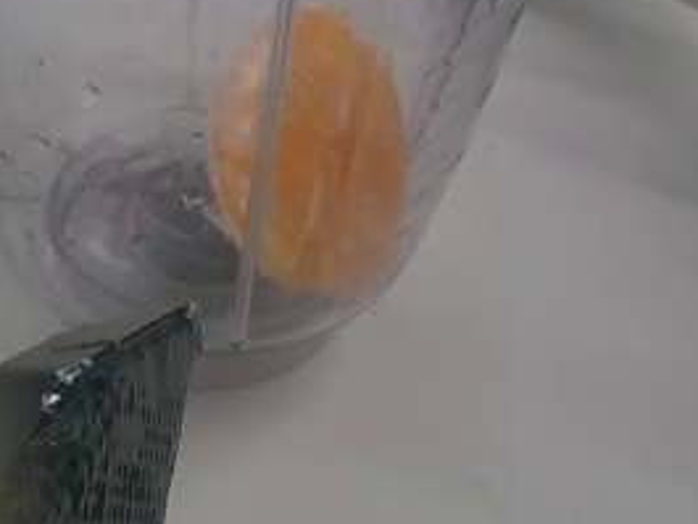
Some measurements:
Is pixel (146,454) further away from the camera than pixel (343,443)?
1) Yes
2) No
2
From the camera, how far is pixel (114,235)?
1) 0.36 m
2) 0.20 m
2
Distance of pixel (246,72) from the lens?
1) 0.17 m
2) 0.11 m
1
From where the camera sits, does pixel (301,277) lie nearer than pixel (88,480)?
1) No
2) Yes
1
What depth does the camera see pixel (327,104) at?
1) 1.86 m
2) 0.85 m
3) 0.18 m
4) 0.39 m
3
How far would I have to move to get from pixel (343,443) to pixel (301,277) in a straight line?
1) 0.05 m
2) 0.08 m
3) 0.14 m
1
